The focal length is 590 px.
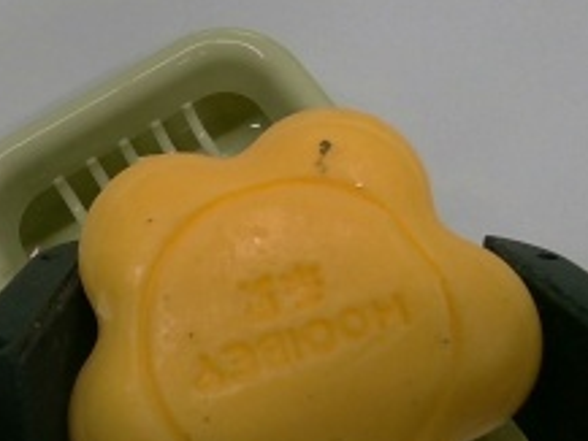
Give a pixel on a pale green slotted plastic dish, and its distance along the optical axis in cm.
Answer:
(60, 185), 13.0 cm

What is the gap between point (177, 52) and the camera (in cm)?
13.2

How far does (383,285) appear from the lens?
6.6cm

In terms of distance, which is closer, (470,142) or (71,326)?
(71,326)

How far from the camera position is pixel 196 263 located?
0.065m

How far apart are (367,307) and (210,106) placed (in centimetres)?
9.0

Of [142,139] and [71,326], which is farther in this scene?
[142,139]

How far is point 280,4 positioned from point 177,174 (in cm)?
11.8

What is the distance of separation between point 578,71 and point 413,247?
133 mm

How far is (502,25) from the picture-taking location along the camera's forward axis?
179 mm

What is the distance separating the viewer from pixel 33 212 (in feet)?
0.426

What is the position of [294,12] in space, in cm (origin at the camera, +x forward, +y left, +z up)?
(17.5, 0.1, 6.1)

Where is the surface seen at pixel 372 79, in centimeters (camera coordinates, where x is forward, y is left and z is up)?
(17.0, -2.1, 3.9)

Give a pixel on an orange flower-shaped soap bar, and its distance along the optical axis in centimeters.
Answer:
[304,336], 6.4 centimeters

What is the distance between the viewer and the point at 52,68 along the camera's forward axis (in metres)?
0.163

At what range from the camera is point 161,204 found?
7.0cm

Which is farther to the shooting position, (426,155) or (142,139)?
(426,155)

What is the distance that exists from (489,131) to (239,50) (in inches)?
2.93

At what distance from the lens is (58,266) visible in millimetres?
82
